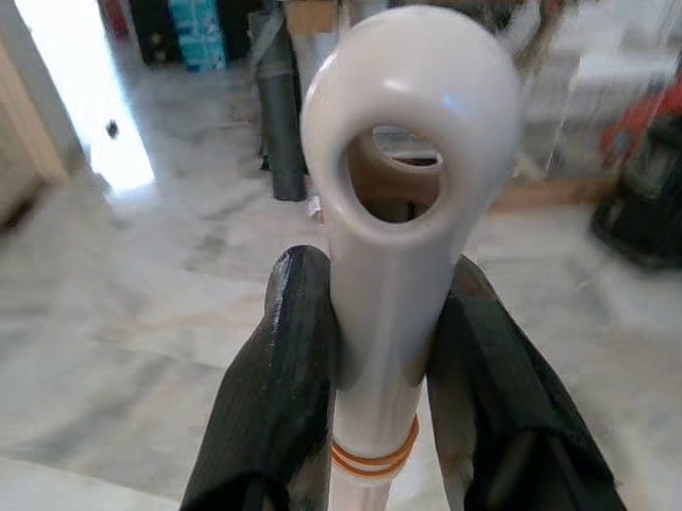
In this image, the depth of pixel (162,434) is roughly 0.894 m.
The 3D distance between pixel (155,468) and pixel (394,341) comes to 0.956 m.
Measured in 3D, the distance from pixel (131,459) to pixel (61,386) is 0.267 m.
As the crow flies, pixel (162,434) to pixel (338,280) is 0.979 m.
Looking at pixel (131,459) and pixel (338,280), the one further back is pixel (131,459).
